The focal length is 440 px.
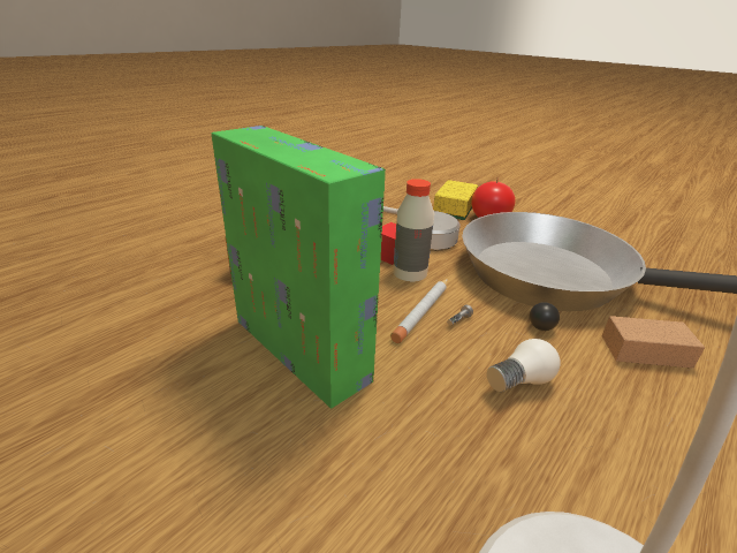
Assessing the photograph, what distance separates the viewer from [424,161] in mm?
1106

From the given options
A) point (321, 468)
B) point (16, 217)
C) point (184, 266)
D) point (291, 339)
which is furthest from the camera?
point (16, 217)

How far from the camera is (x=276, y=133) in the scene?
410 millimetres

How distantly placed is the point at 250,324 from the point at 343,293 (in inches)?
7.01

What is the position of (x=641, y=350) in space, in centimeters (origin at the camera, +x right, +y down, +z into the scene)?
(28.9, 7.9, 46.7)

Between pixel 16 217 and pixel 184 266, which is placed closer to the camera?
pixel 184 266

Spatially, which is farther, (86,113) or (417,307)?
(86,113)

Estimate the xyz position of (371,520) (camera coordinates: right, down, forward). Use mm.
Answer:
(2, 176, 319)

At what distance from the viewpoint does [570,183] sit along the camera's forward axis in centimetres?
99.8

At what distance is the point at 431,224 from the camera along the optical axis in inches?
22.58

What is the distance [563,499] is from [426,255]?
332mm

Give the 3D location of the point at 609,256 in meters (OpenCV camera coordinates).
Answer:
(0.353, -0.029, 0.646)

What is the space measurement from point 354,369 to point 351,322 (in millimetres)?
56

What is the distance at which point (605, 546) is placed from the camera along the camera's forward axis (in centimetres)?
29.1

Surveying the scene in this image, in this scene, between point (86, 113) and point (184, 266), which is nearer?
point (184, 266)

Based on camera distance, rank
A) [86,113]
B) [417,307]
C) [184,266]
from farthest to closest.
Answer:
[86,113], [184,266], [417,307]

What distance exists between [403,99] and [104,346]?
1717 millimetres

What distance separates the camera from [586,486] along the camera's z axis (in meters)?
0.35

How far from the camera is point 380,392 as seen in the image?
0.43 metres

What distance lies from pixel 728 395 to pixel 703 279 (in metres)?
0.47

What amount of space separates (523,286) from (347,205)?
0.31 m

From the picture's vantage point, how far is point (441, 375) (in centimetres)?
45.1

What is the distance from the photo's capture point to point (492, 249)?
0.69m
